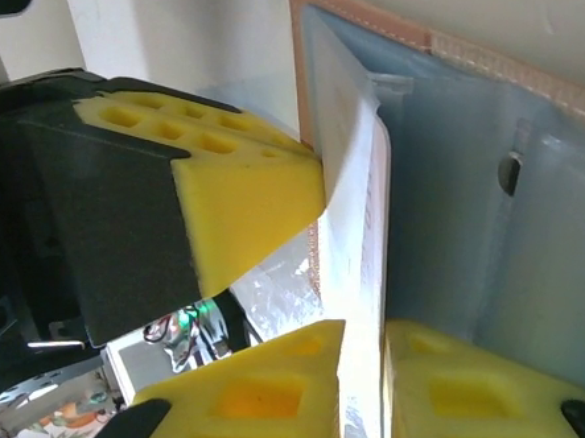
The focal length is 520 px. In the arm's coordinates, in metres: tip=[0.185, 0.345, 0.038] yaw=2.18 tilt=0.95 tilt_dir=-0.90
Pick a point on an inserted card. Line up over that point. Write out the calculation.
Inserted card: at (358, 186)
Spot straight below the gripper: (451, 295)
Gap right in the picture ≈ -0.022 m
Gap up in the picture ≈ 0.018 m
Picture right, in the arm's axes = (cos(yaw), sin(yaw)) = (cos(2.18), sin(2.18)) = (-0.572, 0.820)
Picture up, in the arm's axes = (-sin(yaw), cos(yaw)) = (-0.820, -0.572)
Move = gap right · picture right + gap up · picture up = -0.022 · (-0.572, 0.820) + 0.018 · (-0.820, -0.572) = (-0.002, -0.028) m
Target = tip + move = (0.185, 0.345) + (-0.002, -0.028) = (0.183, 0.317) m
Length of the move = √((-0.002)² + (-0.028)²) = 0.028 m
Lined up to begin with (within 0.02 m)? 0.028 ≥ 0.02, so no
